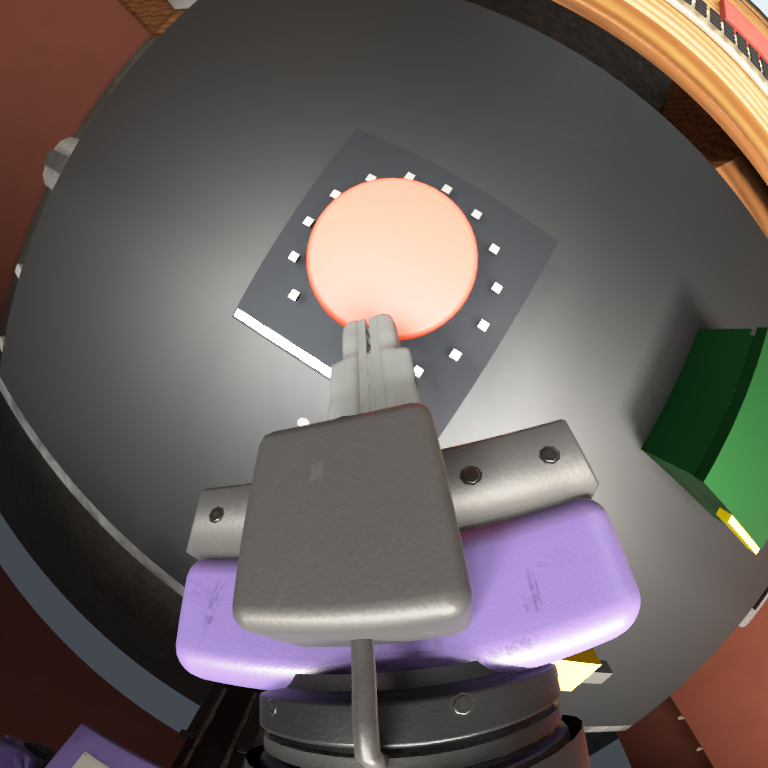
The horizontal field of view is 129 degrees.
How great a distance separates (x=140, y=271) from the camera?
0.308 m

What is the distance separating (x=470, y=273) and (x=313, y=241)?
9.2 cm

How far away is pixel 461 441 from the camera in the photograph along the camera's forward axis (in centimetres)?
30.6

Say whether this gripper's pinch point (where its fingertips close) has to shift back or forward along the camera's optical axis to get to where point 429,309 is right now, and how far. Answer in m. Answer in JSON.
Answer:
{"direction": "forward", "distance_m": 0.027}

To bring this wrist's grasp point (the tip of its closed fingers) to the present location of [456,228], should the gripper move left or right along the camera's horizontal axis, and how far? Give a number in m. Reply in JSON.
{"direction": "right", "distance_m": 0.046}

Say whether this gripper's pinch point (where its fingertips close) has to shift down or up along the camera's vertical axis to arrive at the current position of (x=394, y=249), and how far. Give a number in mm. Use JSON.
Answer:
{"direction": "up", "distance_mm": 56}

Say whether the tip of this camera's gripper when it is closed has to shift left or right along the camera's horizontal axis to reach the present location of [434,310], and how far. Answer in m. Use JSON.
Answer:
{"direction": "right", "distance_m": 0.032}

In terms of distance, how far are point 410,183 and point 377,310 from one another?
0.080 metres

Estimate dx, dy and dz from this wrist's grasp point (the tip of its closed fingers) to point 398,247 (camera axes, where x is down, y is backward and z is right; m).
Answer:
(-0.057, -0.024, 0.013)

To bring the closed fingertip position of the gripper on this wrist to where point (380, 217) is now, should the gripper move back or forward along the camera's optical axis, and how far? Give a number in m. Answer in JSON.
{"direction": "forward", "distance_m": 0.022}

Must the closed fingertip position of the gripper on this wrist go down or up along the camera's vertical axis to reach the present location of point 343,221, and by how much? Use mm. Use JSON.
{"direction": "up", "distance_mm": 75}

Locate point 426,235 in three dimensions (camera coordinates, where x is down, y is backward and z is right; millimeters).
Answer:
(-84, -179, 24)

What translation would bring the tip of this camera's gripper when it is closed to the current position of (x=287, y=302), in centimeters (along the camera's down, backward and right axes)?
(-4.0, -8.0, -6.6)

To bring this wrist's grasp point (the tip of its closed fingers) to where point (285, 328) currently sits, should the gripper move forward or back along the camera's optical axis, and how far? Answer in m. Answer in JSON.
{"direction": "forward", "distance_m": 0.082}

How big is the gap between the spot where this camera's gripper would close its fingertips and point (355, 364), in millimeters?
38

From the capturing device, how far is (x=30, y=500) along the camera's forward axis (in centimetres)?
134.9

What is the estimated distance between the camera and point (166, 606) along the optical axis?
1.309 meters

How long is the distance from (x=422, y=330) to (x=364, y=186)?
93mm

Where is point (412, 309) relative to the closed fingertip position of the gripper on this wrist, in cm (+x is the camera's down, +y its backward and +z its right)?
(-2.2, -2.7, 2.0)

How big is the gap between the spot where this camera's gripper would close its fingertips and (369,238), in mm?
68
